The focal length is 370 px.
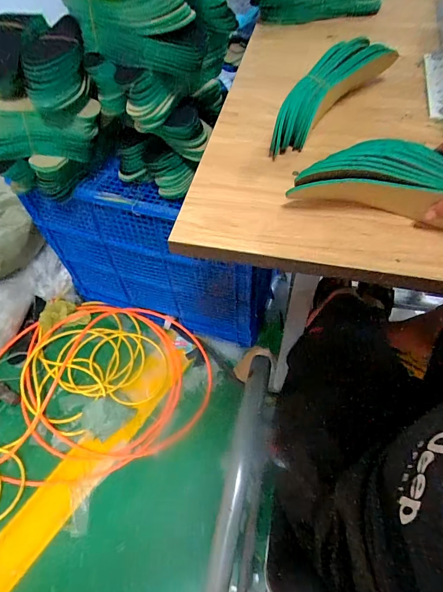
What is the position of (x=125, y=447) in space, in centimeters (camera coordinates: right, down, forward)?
(-28.0, 44.3, 108.2)

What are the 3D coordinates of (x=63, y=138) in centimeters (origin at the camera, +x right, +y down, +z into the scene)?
(-34.0, -33.8, 79.5)

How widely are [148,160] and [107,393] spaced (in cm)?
72.1

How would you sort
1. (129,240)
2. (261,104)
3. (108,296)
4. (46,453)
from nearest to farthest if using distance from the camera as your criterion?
(261,104)
(129,240)
(46,453)
(108,296)

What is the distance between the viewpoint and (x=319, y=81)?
1.787ft

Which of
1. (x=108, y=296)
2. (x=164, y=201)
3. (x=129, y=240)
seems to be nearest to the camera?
(x=164, y=201)

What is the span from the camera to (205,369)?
1.20 metres

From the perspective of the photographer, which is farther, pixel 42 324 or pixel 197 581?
pixel 42 324

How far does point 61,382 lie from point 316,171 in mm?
1055

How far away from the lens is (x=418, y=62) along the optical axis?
709 mm

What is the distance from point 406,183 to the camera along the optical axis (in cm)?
42.1

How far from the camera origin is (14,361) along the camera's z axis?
128.8cm

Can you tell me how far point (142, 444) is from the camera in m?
1.07

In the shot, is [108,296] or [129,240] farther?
[108,296]

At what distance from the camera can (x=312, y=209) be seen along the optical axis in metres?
0.50

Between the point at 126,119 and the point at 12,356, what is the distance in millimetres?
938

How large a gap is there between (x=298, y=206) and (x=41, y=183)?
655 millimetres

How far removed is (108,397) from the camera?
1.17 metres

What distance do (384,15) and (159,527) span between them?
53.14 inches

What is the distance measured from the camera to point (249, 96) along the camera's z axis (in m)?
0.68

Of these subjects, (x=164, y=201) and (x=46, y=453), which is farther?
(x=46, y=453)

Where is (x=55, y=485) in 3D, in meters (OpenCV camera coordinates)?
(-0.470, 0.534, 1.046)

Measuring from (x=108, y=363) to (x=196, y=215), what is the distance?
0.88 meters
